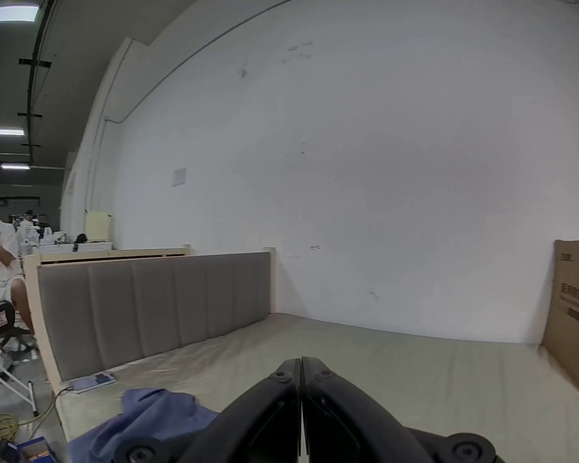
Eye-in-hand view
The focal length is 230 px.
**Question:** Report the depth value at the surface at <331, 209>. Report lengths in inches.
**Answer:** 46.8 in or so.

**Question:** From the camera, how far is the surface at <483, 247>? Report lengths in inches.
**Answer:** 30.7 in or so.

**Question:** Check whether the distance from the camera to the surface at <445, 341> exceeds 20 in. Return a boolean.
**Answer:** True

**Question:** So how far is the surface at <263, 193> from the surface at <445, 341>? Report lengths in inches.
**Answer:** My estimate is 50.7 in.

